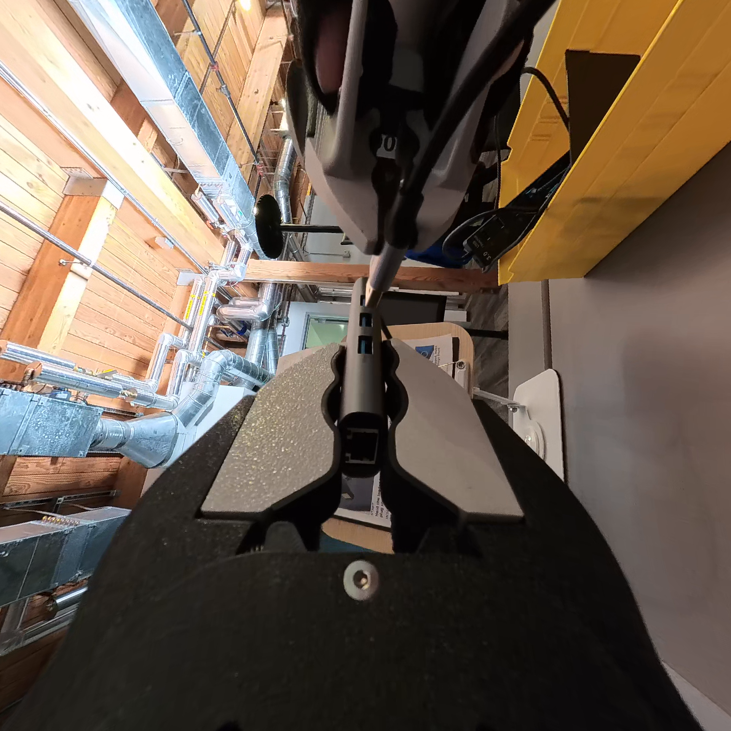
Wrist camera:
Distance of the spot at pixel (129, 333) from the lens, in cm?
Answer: 285.3cm from the camera.
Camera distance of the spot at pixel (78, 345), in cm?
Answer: 240.2cm or so.
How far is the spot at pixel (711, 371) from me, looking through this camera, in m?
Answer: 0.224m.
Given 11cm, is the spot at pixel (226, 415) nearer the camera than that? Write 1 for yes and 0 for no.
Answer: 1
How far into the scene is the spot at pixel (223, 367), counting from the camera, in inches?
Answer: About 115.1in.
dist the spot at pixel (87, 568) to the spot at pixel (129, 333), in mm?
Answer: The distance is about 1884mm.
